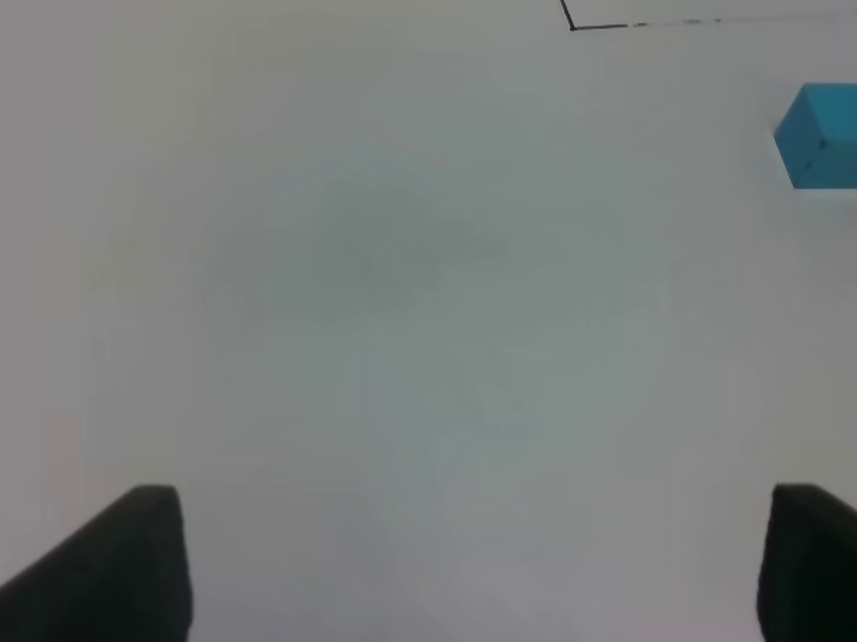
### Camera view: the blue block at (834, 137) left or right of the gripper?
Right

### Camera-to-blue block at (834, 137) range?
15.8 inches

